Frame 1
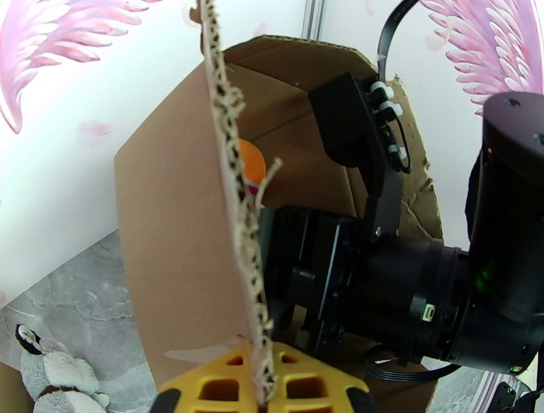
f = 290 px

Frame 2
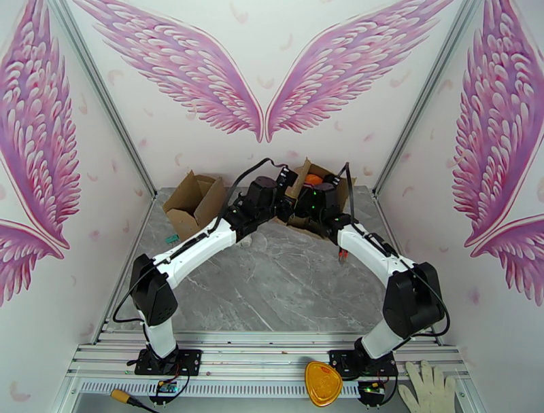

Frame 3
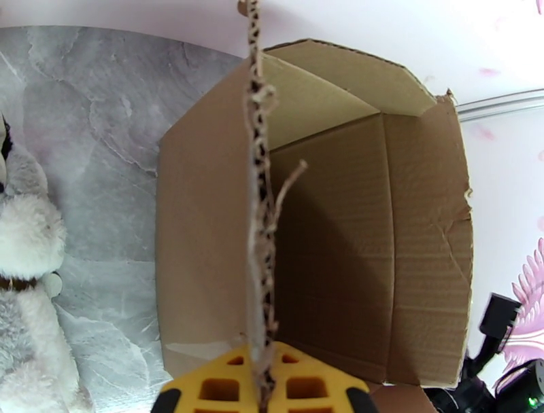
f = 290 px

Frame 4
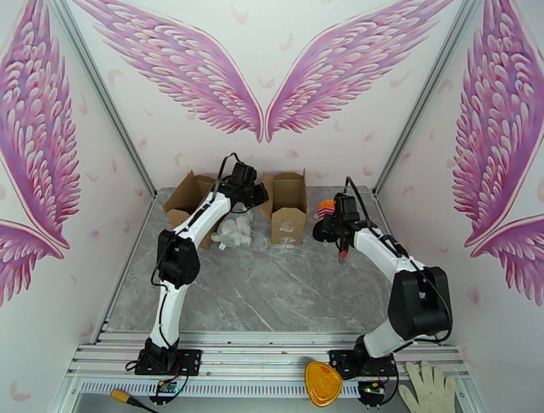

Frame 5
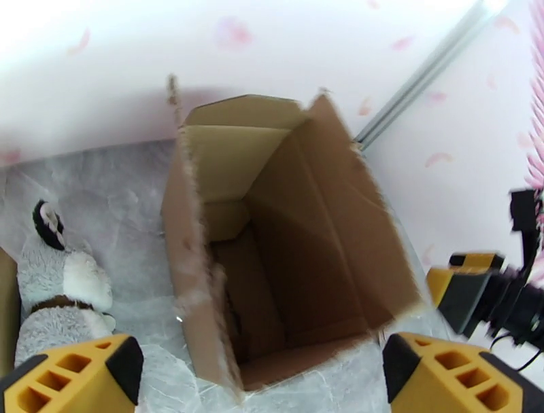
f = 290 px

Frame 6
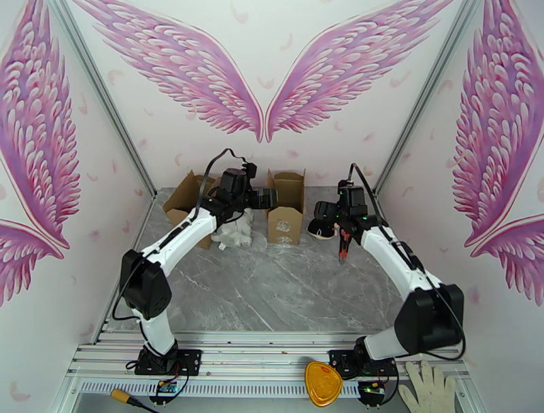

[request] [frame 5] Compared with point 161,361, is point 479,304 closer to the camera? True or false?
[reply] true
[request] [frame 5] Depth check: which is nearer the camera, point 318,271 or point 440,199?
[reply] point 318,271
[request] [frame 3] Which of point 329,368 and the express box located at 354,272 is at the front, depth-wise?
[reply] point 329,368
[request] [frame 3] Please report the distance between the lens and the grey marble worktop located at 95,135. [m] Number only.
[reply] 0.22
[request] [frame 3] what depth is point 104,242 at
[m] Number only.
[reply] 0.22
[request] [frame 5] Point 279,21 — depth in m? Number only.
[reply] 0.32
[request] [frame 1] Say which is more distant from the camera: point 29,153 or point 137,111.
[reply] point 137,111
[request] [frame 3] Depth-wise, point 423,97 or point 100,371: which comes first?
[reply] point 423,97
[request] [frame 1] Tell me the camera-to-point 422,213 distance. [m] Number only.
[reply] 0.19
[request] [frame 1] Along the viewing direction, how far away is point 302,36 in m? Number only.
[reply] 0.54
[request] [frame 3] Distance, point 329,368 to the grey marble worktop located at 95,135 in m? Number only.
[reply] 0.25
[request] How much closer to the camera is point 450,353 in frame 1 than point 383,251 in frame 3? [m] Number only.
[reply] 0.12
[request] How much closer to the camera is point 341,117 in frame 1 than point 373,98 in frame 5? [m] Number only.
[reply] 0.44
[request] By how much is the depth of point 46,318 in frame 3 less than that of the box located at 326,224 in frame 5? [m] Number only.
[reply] 0.15
